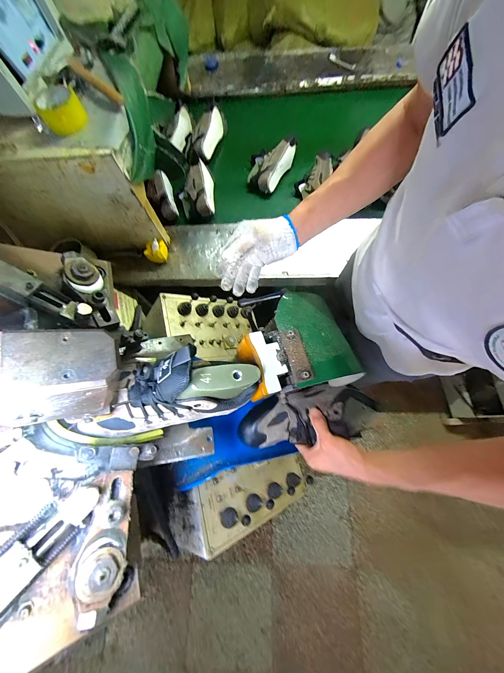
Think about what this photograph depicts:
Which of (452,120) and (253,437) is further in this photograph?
(253,437)

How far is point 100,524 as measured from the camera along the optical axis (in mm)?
250

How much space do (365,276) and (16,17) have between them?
1.02m

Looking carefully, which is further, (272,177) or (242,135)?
(242,135)

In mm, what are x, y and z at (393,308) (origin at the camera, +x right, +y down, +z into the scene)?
(223, -44, 382)

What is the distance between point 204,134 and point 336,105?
1.992 ft

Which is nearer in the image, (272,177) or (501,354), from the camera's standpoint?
(501,354)

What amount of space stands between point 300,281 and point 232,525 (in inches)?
28.08

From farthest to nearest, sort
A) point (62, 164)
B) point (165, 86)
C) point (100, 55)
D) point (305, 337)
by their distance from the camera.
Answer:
point (165, 86)
point (100, 55)
point (62, 164)
point (305, 337)

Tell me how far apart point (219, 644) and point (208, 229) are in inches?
70.29

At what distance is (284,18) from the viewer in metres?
1.42

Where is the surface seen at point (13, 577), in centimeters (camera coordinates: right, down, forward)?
(-19.4, 19.6, 19.8)

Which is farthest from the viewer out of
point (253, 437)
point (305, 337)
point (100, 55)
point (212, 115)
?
point (212, 115)

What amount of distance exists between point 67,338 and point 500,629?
6.508ft

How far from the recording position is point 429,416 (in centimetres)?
129.1

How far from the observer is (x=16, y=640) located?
0.21 metres

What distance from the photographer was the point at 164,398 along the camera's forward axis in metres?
0.31

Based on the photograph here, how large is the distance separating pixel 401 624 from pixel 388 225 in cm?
166.7

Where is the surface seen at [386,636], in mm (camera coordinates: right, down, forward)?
(581, 1293, 1048)

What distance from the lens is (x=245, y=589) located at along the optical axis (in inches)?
44.92

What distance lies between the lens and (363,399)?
498mm

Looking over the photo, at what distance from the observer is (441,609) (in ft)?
3.58

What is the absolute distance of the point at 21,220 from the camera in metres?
0.74
